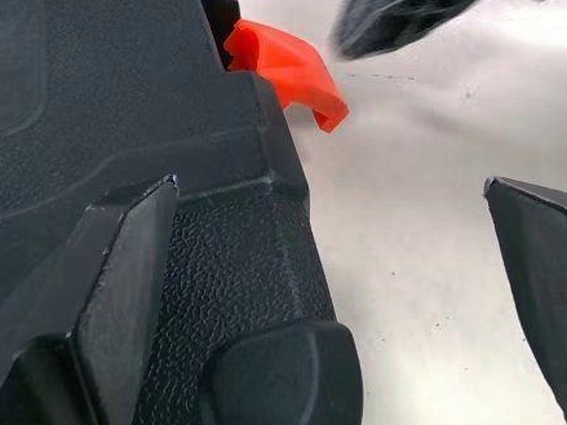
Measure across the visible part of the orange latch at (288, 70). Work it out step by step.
Real size ≈ 4.7 cm
Opposite edges: (233, 29), (347, 113)
Size in the image = √((347 - 233)² + (113 - 29)²) = 142 px
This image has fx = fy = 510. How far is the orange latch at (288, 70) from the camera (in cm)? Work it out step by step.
Depth = focal length × real size / size in the image = 510 × 4.7 / 142 = 16.9 cm
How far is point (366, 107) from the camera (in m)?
0.20
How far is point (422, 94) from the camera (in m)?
0.21
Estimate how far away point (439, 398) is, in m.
0.14
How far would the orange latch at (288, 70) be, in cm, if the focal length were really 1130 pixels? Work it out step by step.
Depth = focal length × real size / size in the image = 1130 × 4.7 / 142 = 37.4 cm
